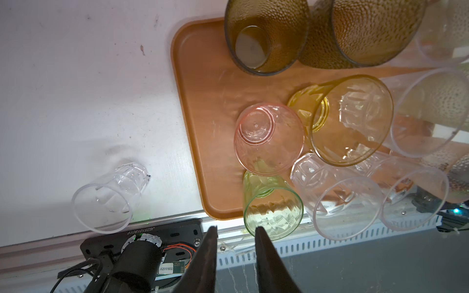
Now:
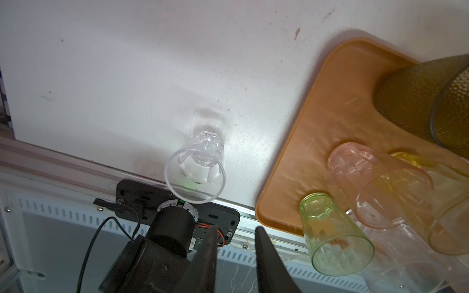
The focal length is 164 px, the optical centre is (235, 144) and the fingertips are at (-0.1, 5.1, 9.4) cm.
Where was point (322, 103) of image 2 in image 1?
[199, 89]
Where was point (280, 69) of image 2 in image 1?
[149, 83]
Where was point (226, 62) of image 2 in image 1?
[103, 101]
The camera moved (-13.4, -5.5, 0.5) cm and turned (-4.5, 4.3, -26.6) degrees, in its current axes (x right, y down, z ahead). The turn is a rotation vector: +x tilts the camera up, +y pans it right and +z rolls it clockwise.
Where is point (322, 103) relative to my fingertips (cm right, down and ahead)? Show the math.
Same point in image 1: (199, 89)
Lens distortion: small
Without the rotation = (199, 89) rotated by (4.5, -4.3, 26.6) degrees = (218, 60)
Shift in x = 218 - 322 = -104 px
Pixels from centre = 218 - 235 = -17 px
Depth = (focal length × move right - pixels from centre × move ahead) / shift = (164 × (-13.4) - (-17) × 0.5) / (-104) = (-2197.6 - (-8.5)) / (-104) = -2189.1 / (-104) = 21.0 cm
Right of the camera ≈ 11.0 cm
Down from the camera ≈ -4.9 cm
Offset = (right, down, depth) - fingertips = (11.0, -4.9, 21.0) - (-0.1, 5.1, 9.4) = (11.1, -10.0, 11.6) cm
Would the fingertips close on that exact spot? no
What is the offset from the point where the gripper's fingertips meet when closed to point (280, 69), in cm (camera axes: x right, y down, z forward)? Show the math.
Same point in image 1: (149, 83)
Lens distortion: small
Without the rotation = (149, 83) rotated by (4.5, -4.3, 26.6) degrees = (172, 28)
Shift in x = 172 - 280 = -108 px
Pixels from centre = 172 - 235 = -63 px
Depth = (focal length × move right - pixels from centre × move ahead) / shift = (164 × (-13.4) - (-63) × 0.5) / (-108) = (-2197.6 - (-31.5)) / (-108) = -2166.1 / (-108) = 20.1 cm
Right of the camera ≈ 5.5 cm
Down from the camera ≈ -8.5 cm
Offset = (right, down, depth) - fingertips = (5.5, -8.5, 20.1) - (-0.1, 5.1, 9.4) = (5.6, -13.6, 10.7) cm
Would the fingertips close on that exact spot? no
